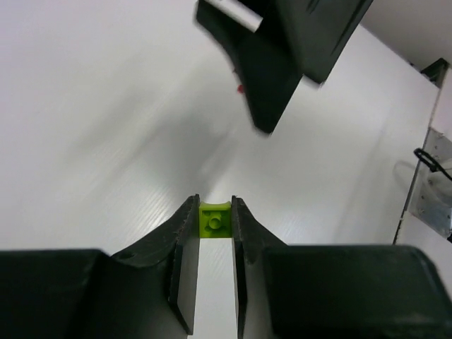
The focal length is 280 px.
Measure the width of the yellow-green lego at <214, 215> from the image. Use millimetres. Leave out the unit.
12
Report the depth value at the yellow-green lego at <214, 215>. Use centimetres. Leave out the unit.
13.1
